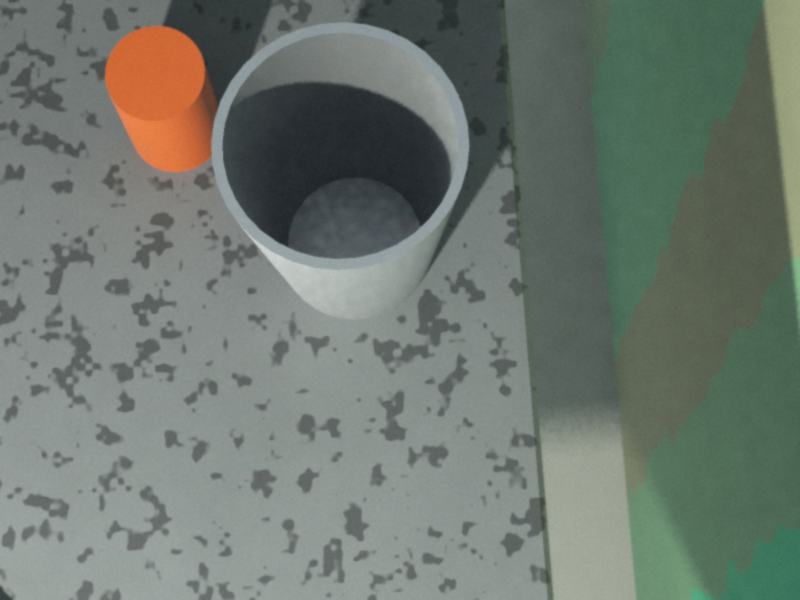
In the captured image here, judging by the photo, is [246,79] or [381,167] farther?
[381,167]

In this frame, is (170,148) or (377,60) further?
(170,148)

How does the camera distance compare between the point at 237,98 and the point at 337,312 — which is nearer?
the point at 237,98

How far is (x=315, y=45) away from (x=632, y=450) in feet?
3.150

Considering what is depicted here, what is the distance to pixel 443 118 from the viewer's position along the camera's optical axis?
1.932 feet

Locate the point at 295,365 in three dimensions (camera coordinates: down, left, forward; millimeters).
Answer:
(21, 33, 672)

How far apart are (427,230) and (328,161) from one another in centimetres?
10.5

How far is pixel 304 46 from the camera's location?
58.4 centimetres

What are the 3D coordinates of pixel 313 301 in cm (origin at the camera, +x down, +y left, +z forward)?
(0.0, 2.7, 65.4)

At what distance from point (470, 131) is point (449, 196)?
0.123 meters

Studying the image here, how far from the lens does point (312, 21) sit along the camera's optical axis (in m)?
0.698

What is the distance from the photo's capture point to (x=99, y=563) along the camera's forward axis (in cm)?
66.0

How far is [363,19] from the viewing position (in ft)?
2.289

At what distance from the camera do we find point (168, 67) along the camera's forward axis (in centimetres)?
63.8

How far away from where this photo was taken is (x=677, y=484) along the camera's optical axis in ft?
4.140

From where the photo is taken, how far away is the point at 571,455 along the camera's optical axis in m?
1.580
